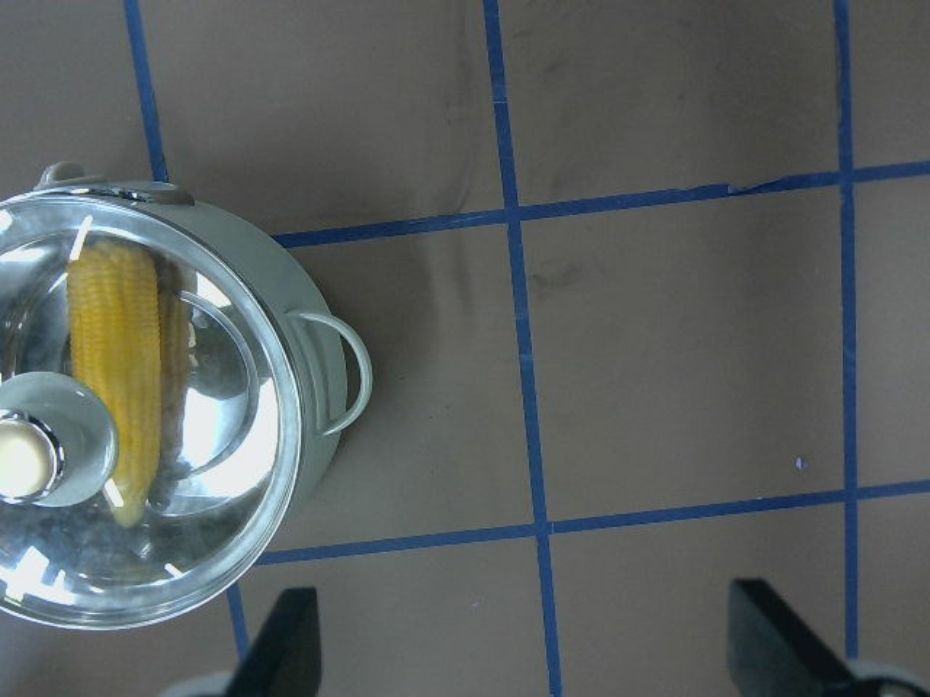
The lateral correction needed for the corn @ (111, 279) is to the left.
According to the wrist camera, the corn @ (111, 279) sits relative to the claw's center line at 7.7 cm up.
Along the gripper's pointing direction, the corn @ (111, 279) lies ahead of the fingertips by 23.8 cm.
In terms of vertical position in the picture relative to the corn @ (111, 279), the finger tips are further down.
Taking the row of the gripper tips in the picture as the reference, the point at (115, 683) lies below it.
